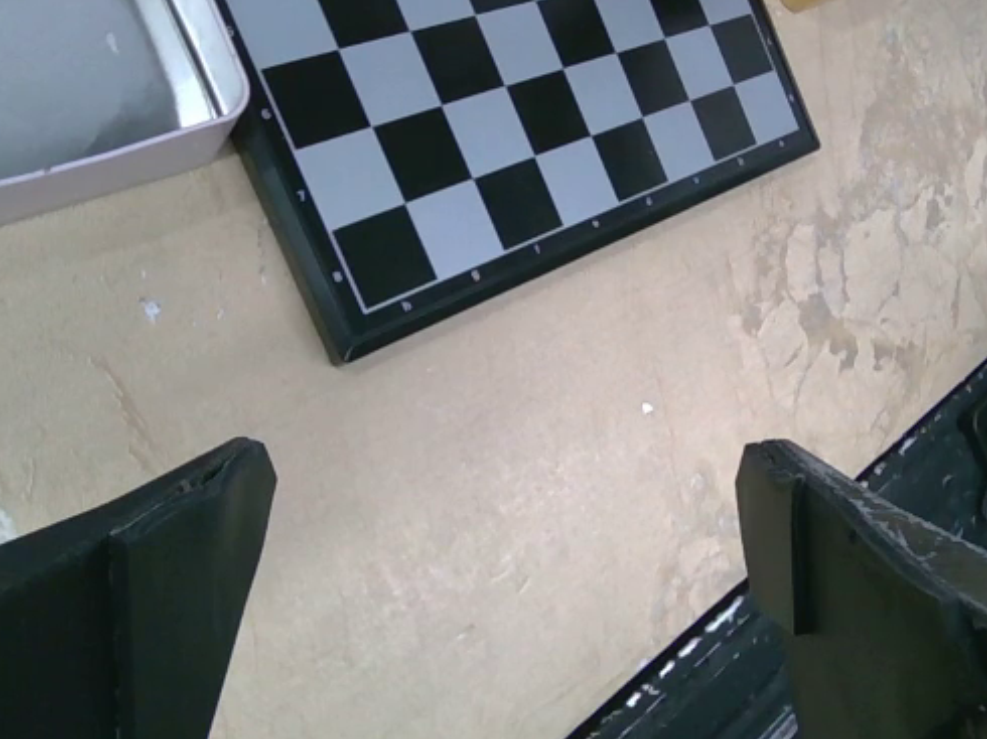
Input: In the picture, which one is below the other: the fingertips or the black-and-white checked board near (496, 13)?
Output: The fingertips appear below the black-and-white checked board near (496, 13) in the picture.
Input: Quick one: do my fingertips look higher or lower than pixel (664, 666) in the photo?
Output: The fingertips are higher in the photo.
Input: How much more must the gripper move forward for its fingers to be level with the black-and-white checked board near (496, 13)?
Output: That'd be 25.8 centimeters.
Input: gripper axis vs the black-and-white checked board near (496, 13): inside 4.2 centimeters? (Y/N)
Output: N
